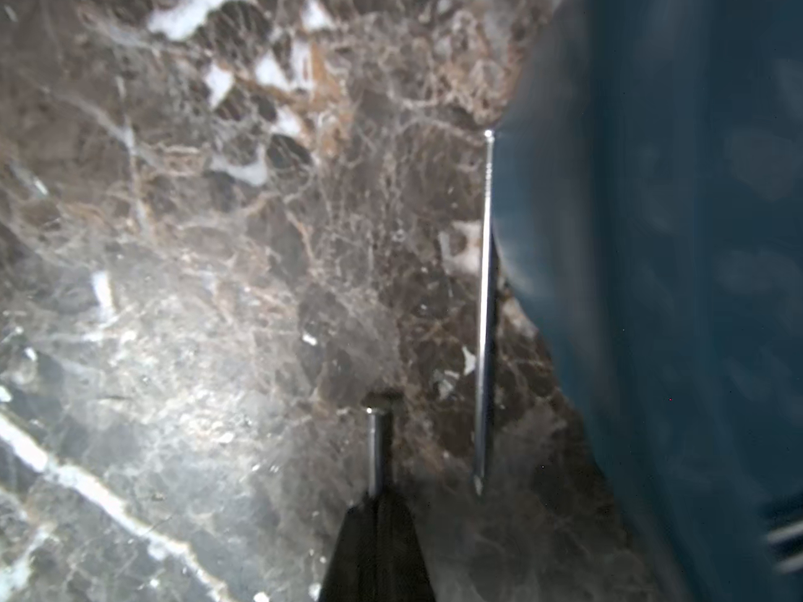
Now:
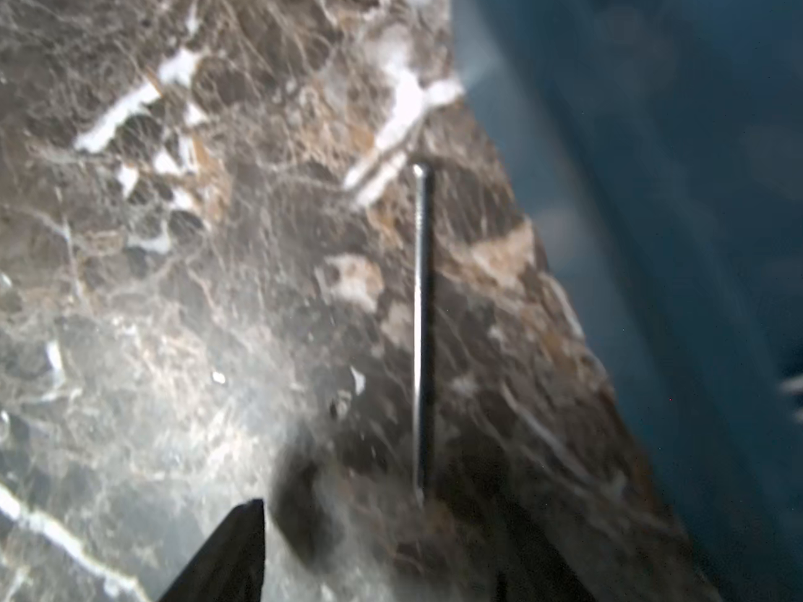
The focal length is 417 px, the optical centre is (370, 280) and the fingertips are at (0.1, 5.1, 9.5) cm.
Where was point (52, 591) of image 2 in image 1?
[83, 550]
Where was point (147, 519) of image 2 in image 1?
[206, 483]
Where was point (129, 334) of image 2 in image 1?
[203, 276]
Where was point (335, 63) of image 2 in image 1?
out of view
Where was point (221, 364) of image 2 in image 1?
[314, 326]
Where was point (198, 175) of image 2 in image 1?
[311, 95]
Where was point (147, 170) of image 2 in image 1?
[245, 77]
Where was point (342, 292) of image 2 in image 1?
[466, 263]
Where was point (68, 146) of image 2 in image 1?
[140, 25]
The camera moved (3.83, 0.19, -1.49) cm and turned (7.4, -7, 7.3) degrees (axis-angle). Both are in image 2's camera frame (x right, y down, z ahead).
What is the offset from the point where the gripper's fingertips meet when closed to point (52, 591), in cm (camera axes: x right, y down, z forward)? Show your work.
In image 1: (83, 550)
Lens distortion: small
Without the rotation = (83, 550) rotated by (-7.4, 7, -7.3) degrees = (168, 644)
Shift in x = 168 - 52 = 116 px
Pixels from centre = 168 - 370 = -202 px
Depth = (focal length × move right - pixels from centre × move ahead) / shift = (417 × 3.83 - (-202) × (-1.49)) / 116 = (1597.11 - 300.98) / 116 = 1296.13 / 116 = 11.2 cm
Right of the camera ≈ -8.6 cm
Down from the camera ≈ 7.8 cm
From the fingertips = (right, down, depth) - fingertips = (-8.6, 7.8, 11.2) - (0.1, 5.1, 9.5) = (-8.7, 2.7, 1.7) cm
If I closed now, would that point be between the fingertips? no
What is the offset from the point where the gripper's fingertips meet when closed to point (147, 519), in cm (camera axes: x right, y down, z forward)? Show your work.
In image 1: (206, 483)
Lens distortion: small
Without the rotation = (206, 483) rotated by (-7.4, 7, -7.3) degrees = (283, 562)
Shift in x = 283 - 147 = 136 px
Pixels from centre = 283 - 370 = -87 px
Depth = (focal length × move right - pixels from centre × move ahead) / shift = (417 × 3.83 - (-87) × (-1.49)) / 136 = (1597.11 - 129.63) / 136 = 1467.48 / 136 = 10.8 cm
Right of the camera ≈ -5.8 cm
Down from the camera ≈ 5.8 cm
From the fingertips = (right, down, depth) - fingertips = (-5.8, 5.8, 10.8) - (0.1, 5.1, 9.5) = (-5.9, 0.7, 1.3) cm
If I closed now, would that point be between the fingertips? no
